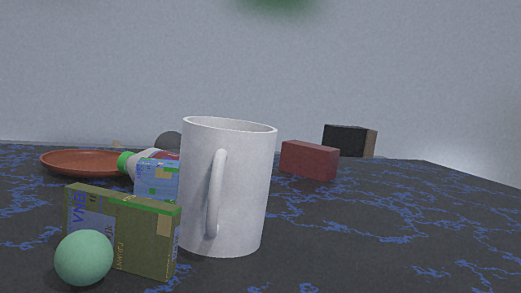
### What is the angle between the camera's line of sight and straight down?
80 degrees.

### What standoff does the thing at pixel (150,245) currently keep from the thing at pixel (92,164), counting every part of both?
19.4 cm.

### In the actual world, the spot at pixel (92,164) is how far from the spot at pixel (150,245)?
34.9 cm.

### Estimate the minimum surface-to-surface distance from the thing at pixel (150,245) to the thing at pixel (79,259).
0.8 cm.

